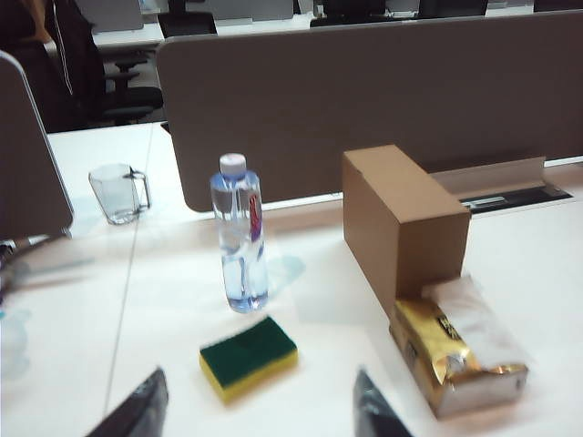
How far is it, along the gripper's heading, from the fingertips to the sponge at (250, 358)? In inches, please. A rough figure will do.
Roughly 12 inches
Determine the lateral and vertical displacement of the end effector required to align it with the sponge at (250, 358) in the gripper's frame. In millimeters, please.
Left 53 millimeters, down 311 millimeters
